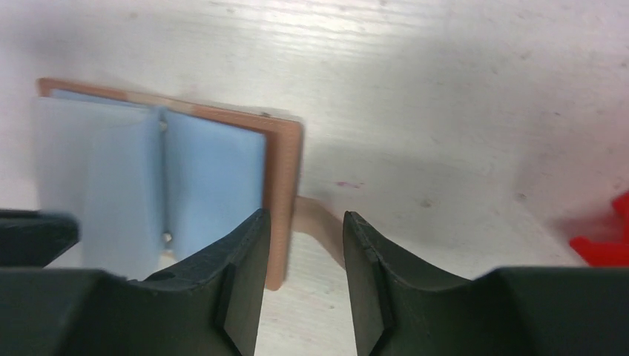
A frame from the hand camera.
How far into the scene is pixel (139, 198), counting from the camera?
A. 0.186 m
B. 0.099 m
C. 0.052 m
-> A
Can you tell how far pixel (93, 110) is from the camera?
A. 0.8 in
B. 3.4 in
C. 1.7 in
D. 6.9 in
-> D
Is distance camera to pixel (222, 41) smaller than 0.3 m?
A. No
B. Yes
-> B
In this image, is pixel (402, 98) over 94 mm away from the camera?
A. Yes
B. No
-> A
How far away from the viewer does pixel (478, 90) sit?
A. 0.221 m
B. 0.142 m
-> B
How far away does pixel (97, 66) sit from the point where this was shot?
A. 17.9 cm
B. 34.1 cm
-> A
